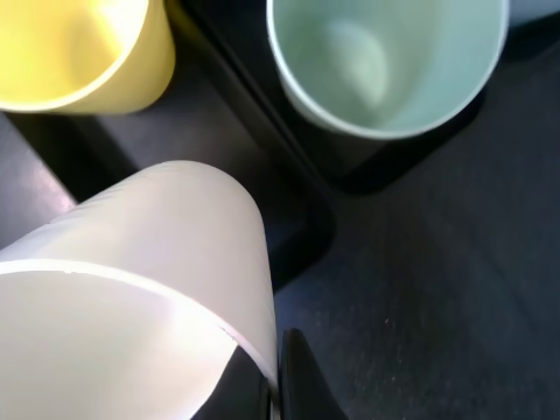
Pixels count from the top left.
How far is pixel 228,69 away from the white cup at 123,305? around 131 mm
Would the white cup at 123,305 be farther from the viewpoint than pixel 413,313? nope
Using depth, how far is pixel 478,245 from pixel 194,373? around 174 mm
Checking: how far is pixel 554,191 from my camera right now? around 214 mm
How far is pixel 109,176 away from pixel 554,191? around 242 mm
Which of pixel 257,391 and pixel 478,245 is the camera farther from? pixel 478,245
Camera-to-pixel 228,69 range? around 194 mm
